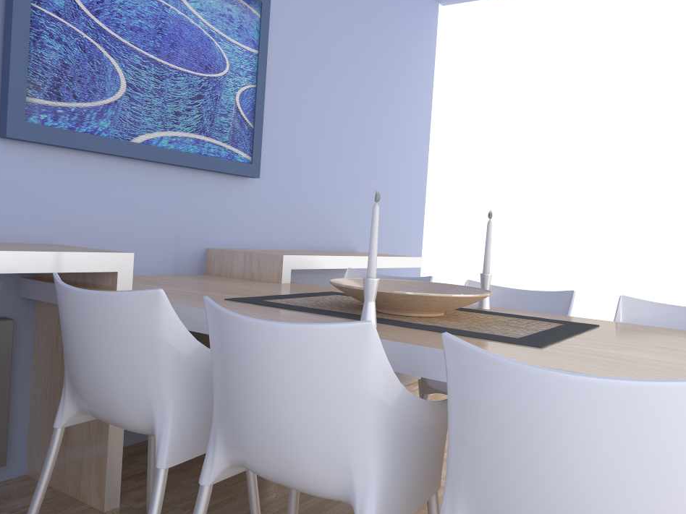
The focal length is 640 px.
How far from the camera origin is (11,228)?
222cm

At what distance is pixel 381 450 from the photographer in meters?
1.22

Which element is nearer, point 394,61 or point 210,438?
point 210,438

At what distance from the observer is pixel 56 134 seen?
2.25m

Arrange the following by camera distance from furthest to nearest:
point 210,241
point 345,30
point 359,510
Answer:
point 345,30
point 210,241
point 359,510

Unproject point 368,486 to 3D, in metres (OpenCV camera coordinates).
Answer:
(0.05, 0.43, 1.21)

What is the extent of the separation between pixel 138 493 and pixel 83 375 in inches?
31.8

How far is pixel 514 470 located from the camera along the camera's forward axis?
991 mm

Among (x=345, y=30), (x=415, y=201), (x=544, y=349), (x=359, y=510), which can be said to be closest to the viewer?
(x=359, y=510)

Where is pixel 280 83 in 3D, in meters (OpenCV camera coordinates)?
(-0.33, -0.90, 3.33)

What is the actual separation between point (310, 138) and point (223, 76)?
30.7 inches

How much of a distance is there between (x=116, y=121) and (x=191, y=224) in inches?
23.8

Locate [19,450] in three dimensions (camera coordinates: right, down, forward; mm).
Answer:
(-1160, 693, 2310)

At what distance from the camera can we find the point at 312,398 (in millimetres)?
1214

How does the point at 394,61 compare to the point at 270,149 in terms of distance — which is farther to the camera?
the point at 394,61

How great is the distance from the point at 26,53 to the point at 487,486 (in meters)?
2.00

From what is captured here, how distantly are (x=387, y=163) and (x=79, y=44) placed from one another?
7.70 feet

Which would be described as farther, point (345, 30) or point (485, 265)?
point (345, 30)

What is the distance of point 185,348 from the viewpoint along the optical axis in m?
1.55

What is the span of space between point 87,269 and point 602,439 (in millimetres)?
1573

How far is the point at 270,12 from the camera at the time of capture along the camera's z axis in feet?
10.6

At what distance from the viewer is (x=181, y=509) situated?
2.14 meters

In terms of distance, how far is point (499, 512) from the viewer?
1.03 m
